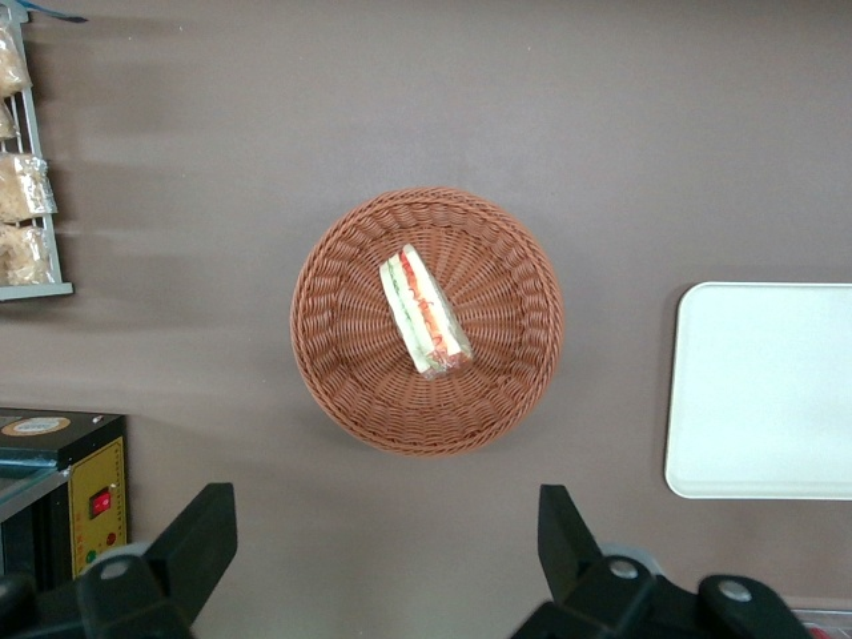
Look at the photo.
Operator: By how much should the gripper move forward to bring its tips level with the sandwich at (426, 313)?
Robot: I'd say 13.8in.
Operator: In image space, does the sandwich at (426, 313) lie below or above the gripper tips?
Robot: The sandwich at (426, 313) appears above the gripper tips in the image.
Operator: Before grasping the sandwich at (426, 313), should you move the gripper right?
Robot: yes
